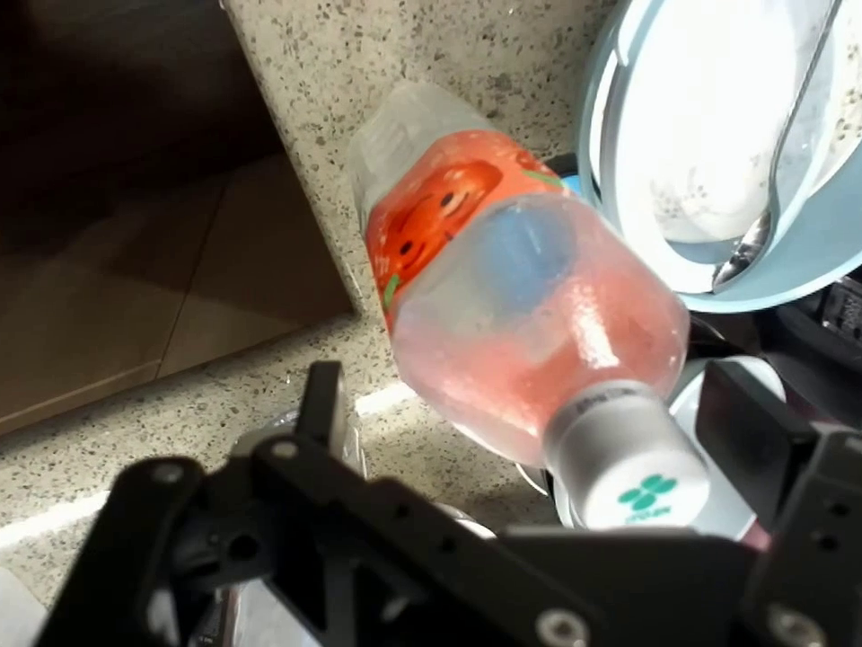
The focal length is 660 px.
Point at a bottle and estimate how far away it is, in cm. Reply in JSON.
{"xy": [537, 322], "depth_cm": 17.2}
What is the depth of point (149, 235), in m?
0.958
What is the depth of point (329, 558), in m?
0.096
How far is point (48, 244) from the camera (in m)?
1.128
